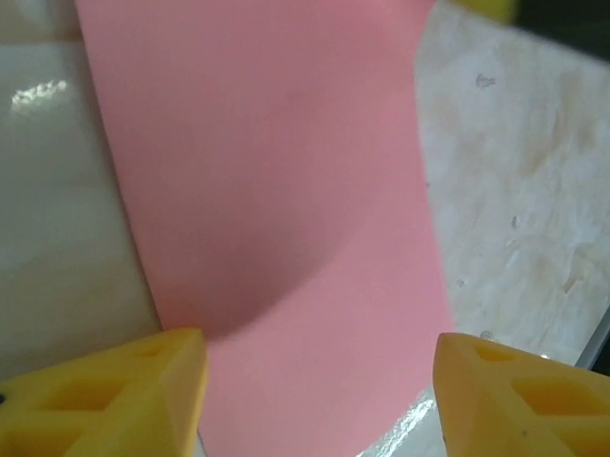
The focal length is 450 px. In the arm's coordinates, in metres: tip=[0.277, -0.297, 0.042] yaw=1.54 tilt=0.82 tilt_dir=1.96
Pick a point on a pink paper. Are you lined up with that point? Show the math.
Pink paper: pixel (252, 50)
Going straight down, the gripper lands at: (251, 314)
Gap right in the picture: about 0.001 m
Gap up in the picture: about 0.063 m
Picture right, in the arm's axes = (cos(yaw), sin(yaw)) = (cos(1.54), sin(1.54)) = (0.031, 1.000)
Picture up, in the arm's axes = (-sin(yaw), cos(yaw)) = (-1.000, 0.031)
Move = gap right * picture right + gap up * picture up = 0.001 * (0.031, 1.000) + 0.063 * (-1.000, 0.031) = (-0.063, 0.003) m
Goal = tip + move = (0.277, -0.297) + (-0.063, 0.003) = (0.214, -0.294) m
Length of the move = sqrt((-0.063)^2 + 0.003^2) = 0.063 m
Lined up (within 0.02 m)? 0.063 >= 0.02, so no
